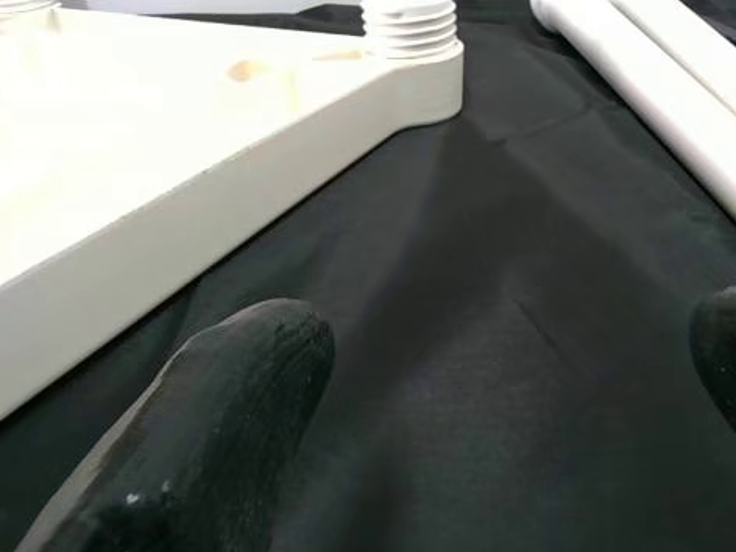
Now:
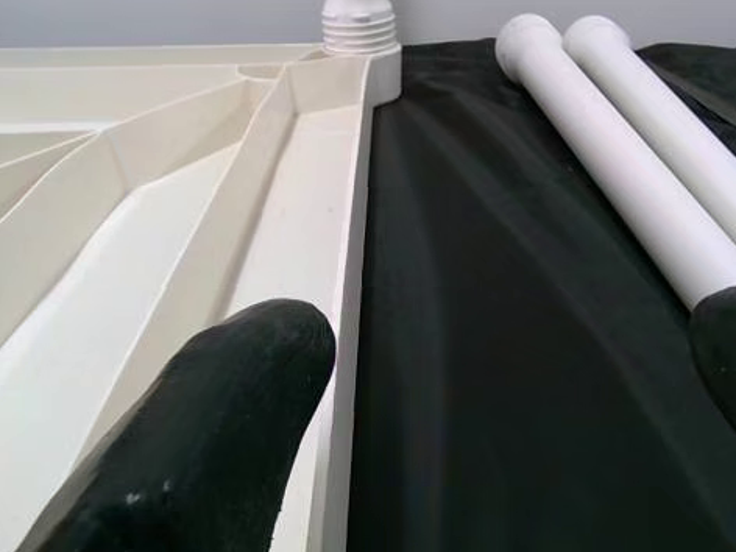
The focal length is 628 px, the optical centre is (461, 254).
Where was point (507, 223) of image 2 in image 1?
[555, 155]
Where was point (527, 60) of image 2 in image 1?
[564, 7]
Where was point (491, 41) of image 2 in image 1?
out of view
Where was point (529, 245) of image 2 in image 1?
[578, 173]
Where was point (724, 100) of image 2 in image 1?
out of view
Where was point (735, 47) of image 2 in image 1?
out of view
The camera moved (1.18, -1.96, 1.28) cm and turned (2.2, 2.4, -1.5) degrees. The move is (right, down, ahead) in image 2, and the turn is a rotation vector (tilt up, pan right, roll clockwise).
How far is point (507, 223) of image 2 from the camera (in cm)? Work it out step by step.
In image 1: (555, 155)
Lens distortion: small
With the camera's turn undone = (555, 155) rotated by (-2.2, -2.4, 1.5) degrees = (530, 182)
Shift in y = 182 − 223 = -41 px
Pixels from centre = 182 − 254 = -72 px
Depth = (focal length × move down − pixels from centre × move ahead) ÷ shift = (628 × (-1.96) − (-72) × 1.28) ÷ (-41) = (-1230.88 − (-92.16)) ÷ (-41) = -1138.72 ÷ (-41) = 27.8 cm
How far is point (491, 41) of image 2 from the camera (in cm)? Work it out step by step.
In image 1: out of view, so can't triangulate
Estimated depth ≈ 50.5 cm
